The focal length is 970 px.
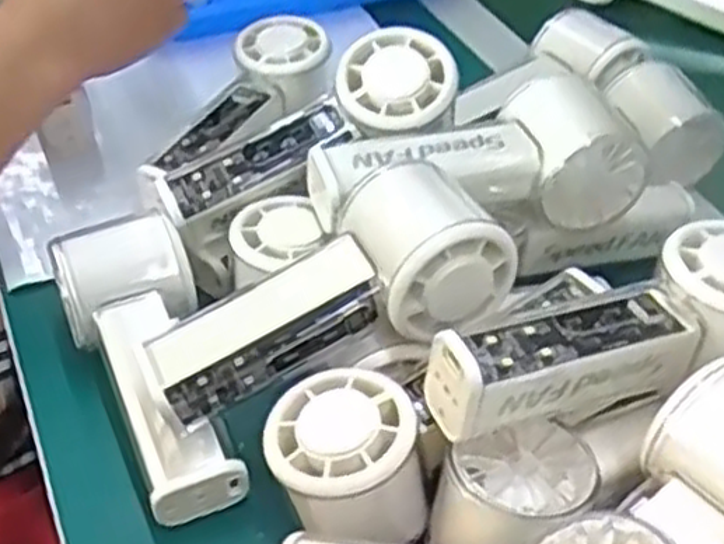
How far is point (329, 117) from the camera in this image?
1.529 feet

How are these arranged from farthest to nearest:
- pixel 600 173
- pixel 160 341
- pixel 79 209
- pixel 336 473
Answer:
pixel 79 209
pixel 600 173
pixel 160 341
pixel 336 473

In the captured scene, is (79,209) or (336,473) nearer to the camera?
(336,473)

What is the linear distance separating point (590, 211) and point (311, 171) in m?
0.132

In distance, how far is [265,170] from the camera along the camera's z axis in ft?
1.500

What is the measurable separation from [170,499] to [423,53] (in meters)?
0.234

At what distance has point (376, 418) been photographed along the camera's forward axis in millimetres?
349

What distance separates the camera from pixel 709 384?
0.344m

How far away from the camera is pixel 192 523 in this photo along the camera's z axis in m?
0.387

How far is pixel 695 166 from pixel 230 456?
1.025 feet

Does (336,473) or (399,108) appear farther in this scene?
(399,108)

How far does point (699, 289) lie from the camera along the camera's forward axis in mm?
365

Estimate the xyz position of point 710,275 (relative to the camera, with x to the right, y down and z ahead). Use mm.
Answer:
(132, 1, 368)

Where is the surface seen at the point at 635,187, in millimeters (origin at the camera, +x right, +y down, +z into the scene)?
(127, -39, 453)

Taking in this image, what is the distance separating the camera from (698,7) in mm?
718

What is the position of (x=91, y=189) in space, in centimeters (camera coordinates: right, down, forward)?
(-16.2, -4.9, 57.6)

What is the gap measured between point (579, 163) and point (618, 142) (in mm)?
21

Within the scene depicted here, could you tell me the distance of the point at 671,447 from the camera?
13.75 inches

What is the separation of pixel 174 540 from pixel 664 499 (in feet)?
0.616

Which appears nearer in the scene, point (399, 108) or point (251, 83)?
point (399, 108)

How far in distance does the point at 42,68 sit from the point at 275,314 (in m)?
0.180

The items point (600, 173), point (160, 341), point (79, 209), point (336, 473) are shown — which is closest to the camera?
point (336, 473)

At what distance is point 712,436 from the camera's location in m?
0.351
